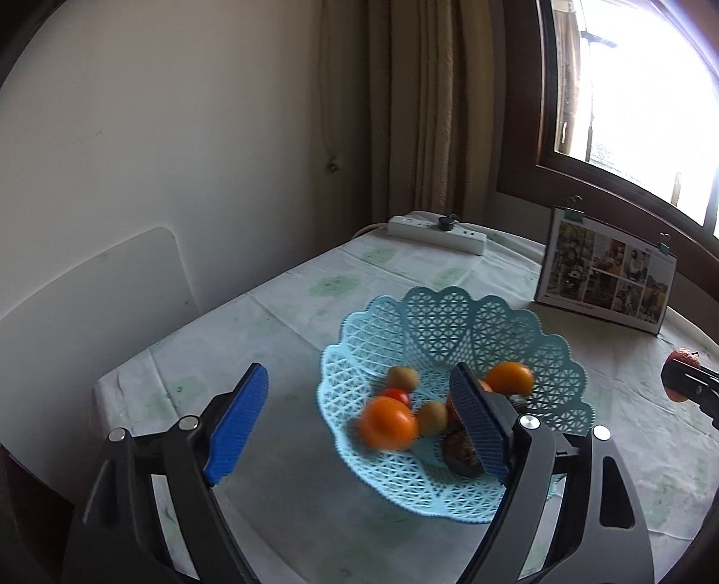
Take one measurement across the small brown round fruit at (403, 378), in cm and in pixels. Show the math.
Actual span ≈ 2.8 cm
Edge pixels: (386, 374), (419, 382)
Apparent span = sqrt((419 - 386)^2 + (382 - 374)^2) = 34 px
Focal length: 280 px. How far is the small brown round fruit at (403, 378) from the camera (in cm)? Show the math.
Depth = focal length * actual span / apparent span = 280 * 2.8 / 34 = 23.1 cm
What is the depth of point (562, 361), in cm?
18.9
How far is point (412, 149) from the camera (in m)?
0.708
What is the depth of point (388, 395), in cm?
19.9
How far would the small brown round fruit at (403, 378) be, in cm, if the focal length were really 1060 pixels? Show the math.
Depth = focal length * actual span / apparent span = 1060 * 2.8 / 34 = 87.3 cm
